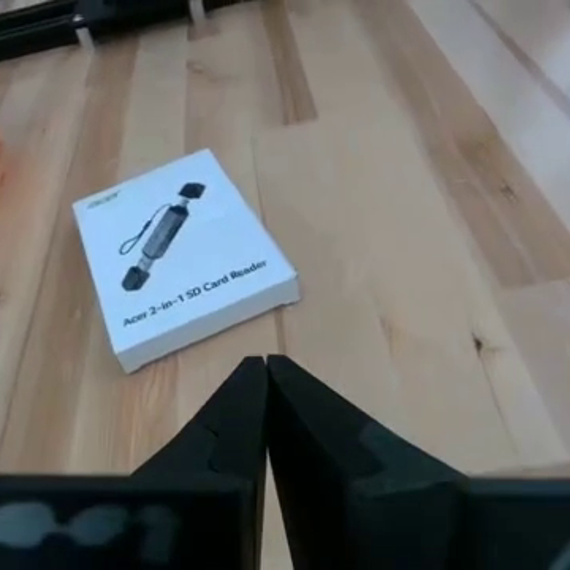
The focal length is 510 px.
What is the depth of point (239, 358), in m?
0.21
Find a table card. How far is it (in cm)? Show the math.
Pixel: (184, 252)
Edge pixels: (97, 290), (258, 219)
Span in the image = sqrt((258 - 97)**2 + (290 - 219)**2) = 176 px
Actual span ~ 8.3 cm
Depth = focal length * actual span / span in the image = 510 * 8.3 / 176 = 24.1 cm
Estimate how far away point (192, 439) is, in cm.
6.9
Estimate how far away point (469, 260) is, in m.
0.22
